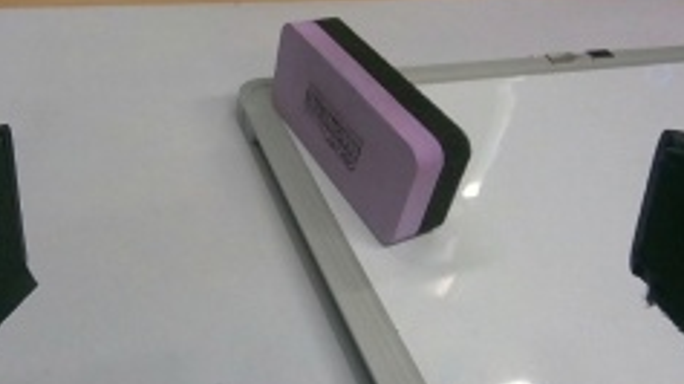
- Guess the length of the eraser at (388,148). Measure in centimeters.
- 10.9 centimeters
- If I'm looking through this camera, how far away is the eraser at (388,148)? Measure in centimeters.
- 24.1 centimeters
